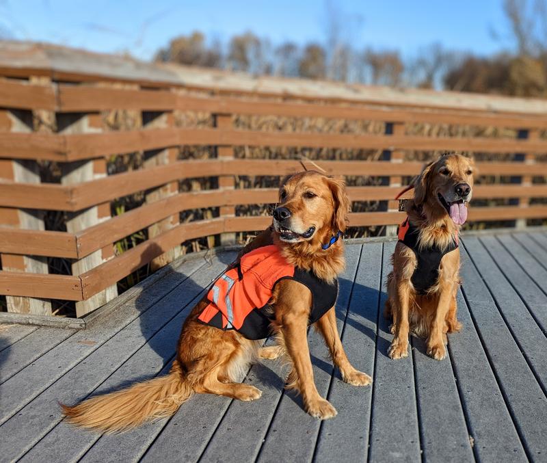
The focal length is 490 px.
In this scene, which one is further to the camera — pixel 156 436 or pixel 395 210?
pixel 395 210

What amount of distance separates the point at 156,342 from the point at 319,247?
1261 millimetres

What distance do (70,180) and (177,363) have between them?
155 centimetres

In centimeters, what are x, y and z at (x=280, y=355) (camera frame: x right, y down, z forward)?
(4, 75, 297)

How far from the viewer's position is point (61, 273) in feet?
14.4

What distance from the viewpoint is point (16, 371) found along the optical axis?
270 centimetres

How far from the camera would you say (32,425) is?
7.37 ft

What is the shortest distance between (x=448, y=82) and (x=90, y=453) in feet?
91.4

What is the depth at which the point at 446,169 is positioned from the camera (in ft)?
9.73

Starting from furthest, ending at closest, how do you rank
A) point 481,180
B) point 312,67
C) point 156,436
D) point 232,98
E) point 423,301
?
point 312,67
point 481,180
point 232,98
point 423,301
point 156,436

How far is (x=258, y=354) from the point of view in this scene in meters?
2.84

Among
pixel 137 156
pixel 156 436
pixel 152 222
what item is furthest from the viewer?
pixel 137 156

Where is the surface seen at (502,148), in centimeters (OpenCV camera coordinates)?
(292, -105, 623)

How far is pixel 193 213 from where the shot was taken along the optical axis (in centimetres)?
545

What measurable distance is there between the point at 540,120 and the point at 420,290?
14.7 feet

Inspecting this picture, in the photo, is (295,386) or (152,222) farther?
(152,222)

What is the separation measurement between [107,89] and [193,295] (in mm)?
1649

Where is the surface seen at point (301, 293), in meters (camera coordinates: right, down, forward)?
(0.14, 0.31, 2.44)

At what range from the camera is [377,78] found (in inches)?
661

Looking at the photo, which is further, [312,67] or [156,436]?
[312,67]

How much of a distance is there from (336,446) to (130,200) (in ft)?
12.8

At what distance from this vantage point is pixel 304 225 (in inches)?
96.6

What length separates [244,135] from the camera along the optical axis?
16.3 ft
